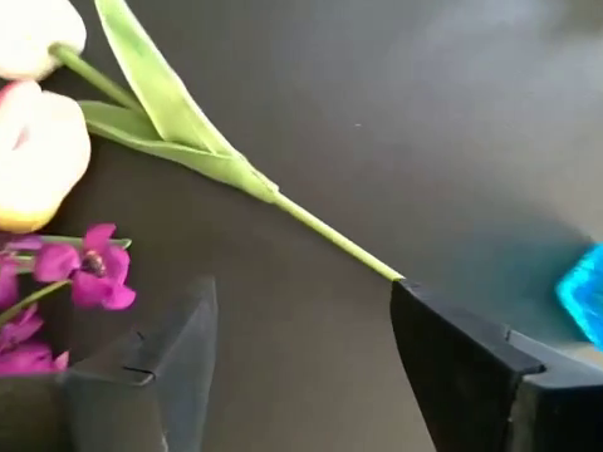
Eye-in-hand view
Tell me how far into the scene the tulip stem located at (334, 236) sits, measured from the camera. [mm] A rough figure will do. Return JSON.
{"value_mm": 183}
